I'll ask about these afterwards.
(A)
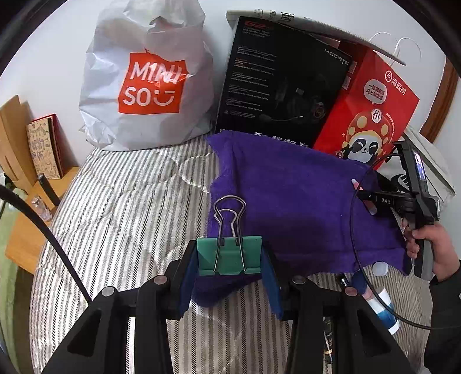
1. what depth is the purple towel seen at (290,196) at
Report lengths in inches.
10.1
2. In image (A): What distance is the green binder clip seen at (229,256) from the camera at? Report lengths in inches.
4.3
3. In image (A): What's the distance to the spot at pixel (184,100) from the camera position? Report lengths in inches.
8.3
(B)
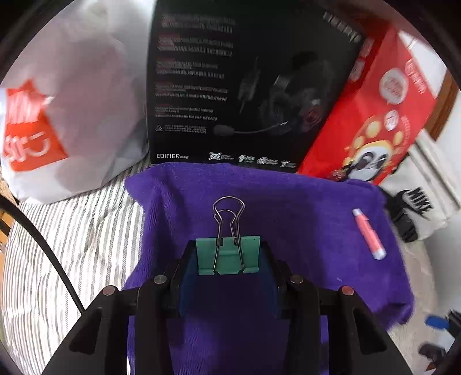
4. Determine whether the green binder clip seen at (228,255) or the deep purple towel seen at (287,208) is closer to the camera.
green binder clip
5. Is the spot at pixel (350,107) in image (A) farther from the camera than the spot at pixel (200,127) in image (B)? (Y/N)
Y
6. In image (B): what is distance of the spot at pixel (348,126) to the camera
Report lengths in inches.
6.7
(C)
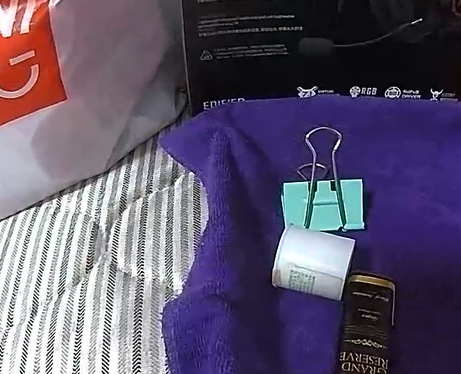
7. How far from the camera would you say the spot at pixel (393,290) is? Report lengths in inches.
7.1
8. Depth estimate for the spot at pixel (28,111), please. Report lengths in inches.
8.2
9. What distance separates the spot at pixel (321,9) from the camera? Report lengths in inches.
10.1
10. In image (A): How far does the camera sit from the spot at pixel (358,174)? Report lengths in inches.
12.6
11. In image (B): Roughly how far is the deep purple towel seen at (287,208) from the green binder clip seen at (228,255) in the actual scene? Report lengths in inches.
4.5
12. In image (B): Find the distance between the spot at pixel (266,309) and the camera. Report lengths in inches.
5.2
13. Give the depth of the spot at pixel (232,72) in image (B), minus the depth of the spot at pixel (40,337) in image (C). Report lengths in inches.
-2.7
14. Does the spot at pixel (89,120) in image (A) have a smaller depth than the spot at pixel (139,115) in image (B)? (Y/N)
N
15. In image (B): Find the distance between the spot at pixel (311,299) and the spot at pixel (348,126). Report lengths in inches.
8.2
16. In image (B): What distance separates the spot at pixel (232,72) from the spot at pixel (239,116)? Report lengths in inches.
1.9
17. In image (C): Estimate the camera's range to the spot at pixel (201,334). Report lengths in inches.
5.8
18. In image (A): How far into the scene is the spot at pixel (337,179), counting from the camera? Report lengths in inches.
12.4
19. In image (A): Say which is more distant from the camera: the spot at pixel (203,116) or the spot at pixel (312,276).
spot at pixel (203,116)
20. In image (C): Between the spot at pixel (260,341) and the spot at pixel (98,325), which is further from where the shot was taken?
spot at pixel (98,325)
